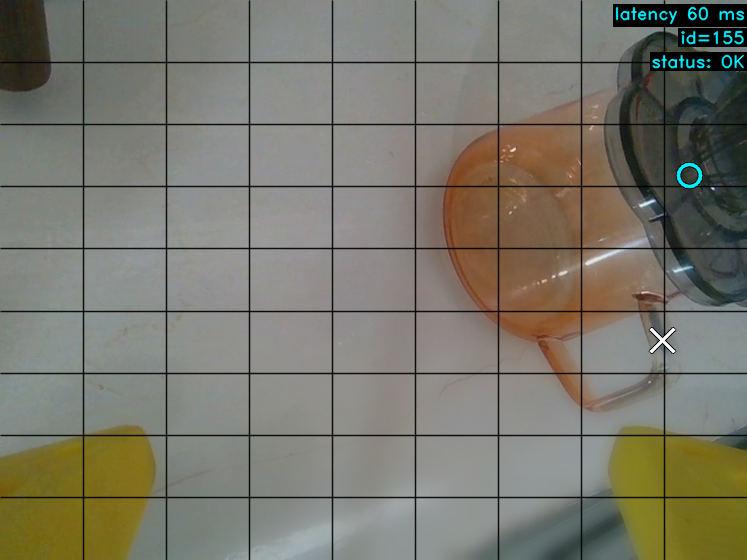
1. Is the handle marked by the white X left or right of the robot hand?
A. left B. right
B
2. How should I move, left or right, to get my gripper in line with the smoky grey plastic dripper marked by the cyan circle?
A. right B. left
A
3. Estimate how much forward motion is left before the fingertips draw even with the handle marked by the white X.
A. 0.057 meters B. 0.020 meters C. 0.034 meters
A
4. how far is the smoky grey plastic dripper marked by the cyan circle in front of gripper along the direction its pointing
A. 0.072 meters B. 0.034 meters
A
